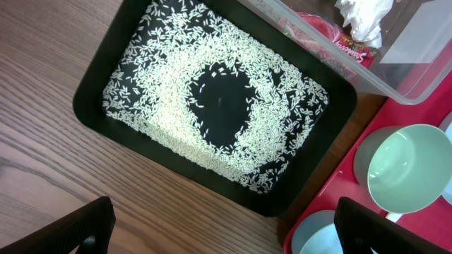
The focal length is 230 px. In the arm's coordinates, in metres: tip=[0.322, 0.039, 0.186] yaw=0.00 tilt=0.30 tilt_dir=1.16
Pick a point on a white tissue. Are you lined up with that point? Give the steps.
White tissue: at (363, 13)
Going straight down, the gripper lands at: (206, 126)
Offset right in the picture: about 0.169 m
Offset up in the picture: about 0.131 m
Picture right, in the arm's axes = (cos(yaw), sin(yaw)) = (cos(0.00), sin(0.00)) = (1.000, 0.000)
Picture up, in the arm's axes = (-sin(yaw), cos(yaw)) = (0.000, 1.000)
Move = offset right * picture right + offset up * picture up = 0.169 * (1.000, 0.000) + 0.131 * (0.000, 1.000) = (0.169, 0.131) m
New position = tip + move = (0.322, 0.039) + (0.169, 0.131) = (0.491, 0.170) m
Length of the move = sqrt(0.169^2 + 0.131^2) = 0.214 m
Lined up (within 0.02 m)? 0.214 >= 0.02, so no
